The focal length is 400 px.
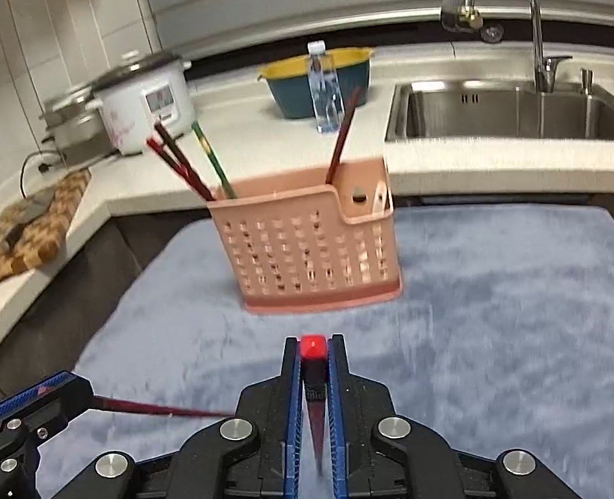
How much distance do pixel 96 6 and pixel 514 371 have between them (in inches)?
59.32

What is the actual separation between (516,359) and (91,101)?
104.8 cm

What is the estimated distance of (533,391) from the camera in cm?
29.0

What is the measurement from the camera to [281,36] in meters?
1.073

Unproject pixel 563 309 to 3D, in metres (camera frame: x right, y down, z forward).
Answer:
(0.263, 0.061, 0.350)

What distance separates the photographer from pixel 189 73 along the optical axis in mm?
1249

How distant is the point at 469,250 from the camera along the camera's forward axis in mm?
469

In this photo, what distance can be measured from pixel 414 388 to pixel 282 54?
1107mm

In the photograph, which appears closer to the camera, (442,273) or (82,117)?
(442,273)

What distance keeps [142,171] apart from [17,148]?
64.6 centimetres

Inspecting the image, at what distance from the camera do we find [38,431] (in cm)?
12.3

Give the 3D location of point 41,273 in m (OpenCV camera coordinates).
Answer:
(-0.472, 0.042, 0.602)

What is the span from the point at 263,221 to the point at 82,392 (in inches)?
10.54

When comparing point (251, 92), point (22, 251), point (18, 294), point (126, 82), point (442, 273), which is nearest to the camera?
point (442, 273)

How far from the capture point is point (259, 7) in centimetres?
102.8

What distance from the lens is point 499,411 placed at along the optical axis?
0.942ft

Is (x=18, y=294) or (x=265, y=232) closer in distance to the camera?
(x=265, y=232)

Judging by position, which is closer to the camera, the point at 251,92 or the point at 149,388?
the point at 149,388

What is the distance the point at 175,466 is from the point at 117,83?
0.978 meters

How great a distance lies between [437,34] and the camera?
1.000 meters

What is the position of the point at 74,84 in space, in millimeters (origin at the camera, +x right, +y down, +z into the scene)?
(-803, -570, 1136)

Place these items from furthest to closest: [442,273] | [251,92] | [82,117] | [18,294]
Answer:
[251,92]
[82,117]
[18,294]
[442,273]

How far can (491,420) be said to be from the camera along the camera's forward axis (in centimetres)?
28.3
